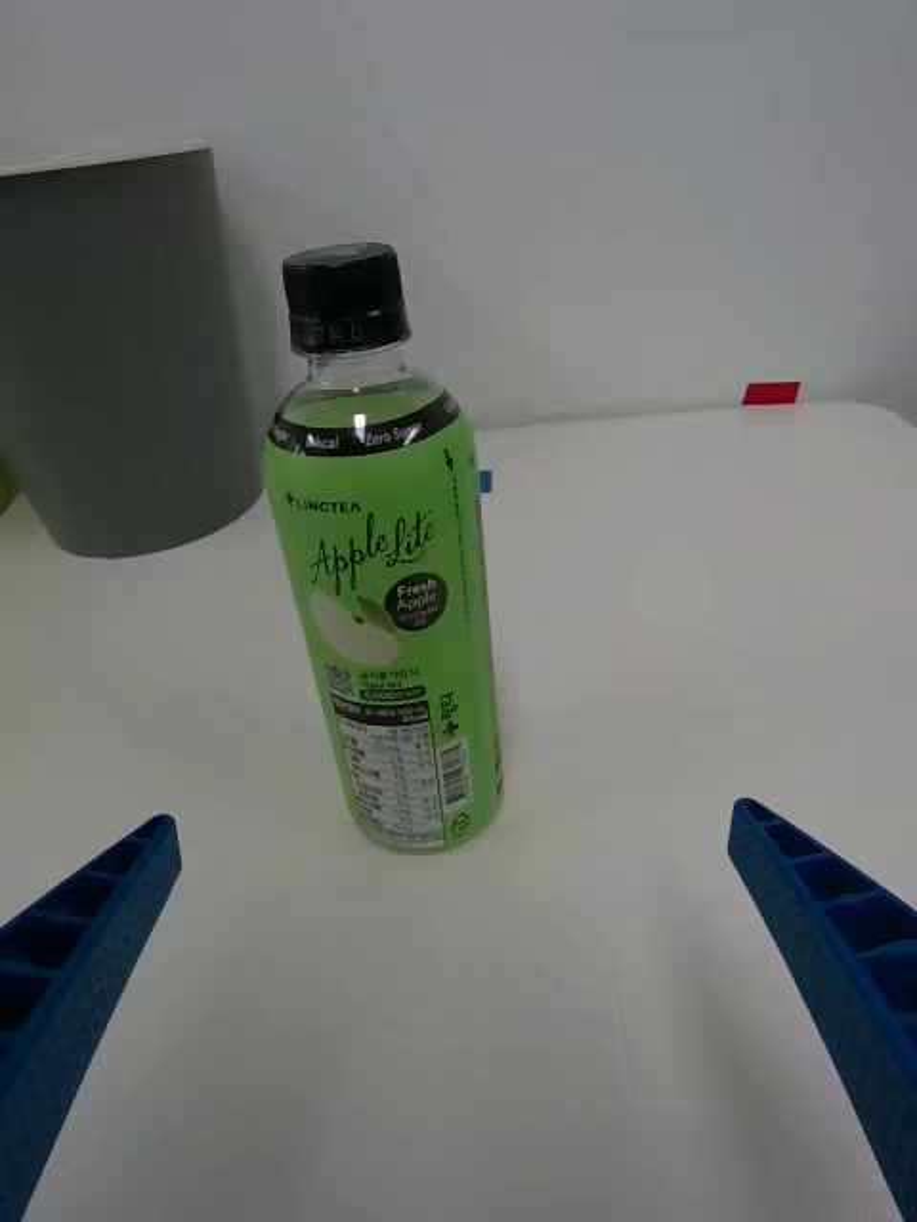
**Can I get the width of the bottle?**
5.8 centimeters.

